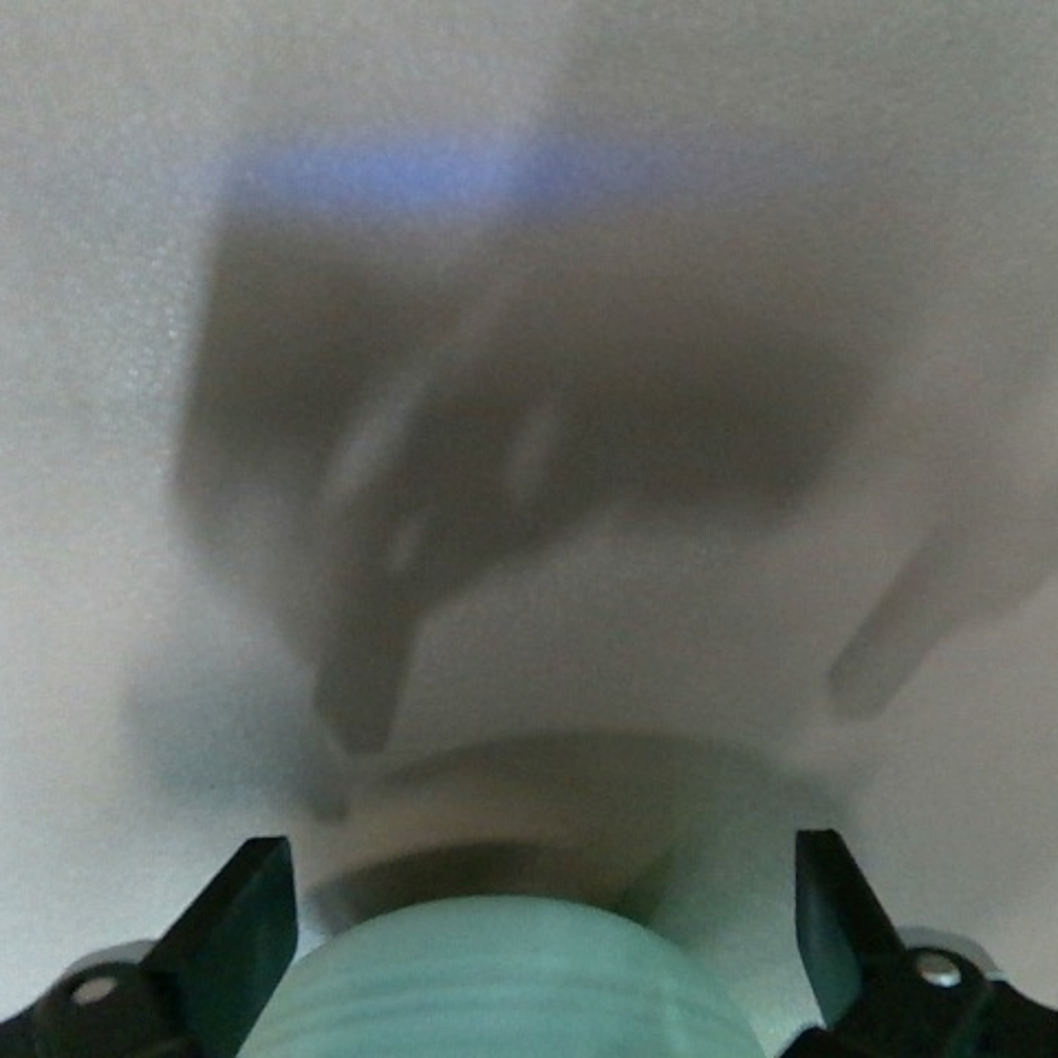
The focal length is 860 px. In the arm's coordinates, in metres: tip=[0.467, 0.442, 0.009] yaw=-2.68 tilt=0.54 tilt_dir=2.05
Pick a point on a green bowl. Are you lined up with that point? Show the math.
Green bowl: at (501, 992)
Where the gripper would land: (549, 795)
Offset right in the picture ~ -0.008 m
Offset up in the picture ~ -0.006 m
Picture right, in the arm's axes = (cos(yaw), sin(yaw)) = (cos(-2.68), sin(-2.68)) = (-0.895, -0.445)
Picture up, in the arm's axes = (-sin(yaw), cos(yaw)) = (0.445, -0.895)
Move = offset right * picture right + offset up * picture up = -0.008 * (-0.895, -0.445) + (-0.006) * (0.445, -0.895) = (0.004, 0.009) m
Goal = tip + move = (0.467, 0.442) + (0.004, 0.009) = (0.471, 0.451) m
Length of the move = sqrt(0.004**2 + 0.009**2) = 0.010 m
Lined up (within 0.02 m)? 0.010 < 0.02, so yes
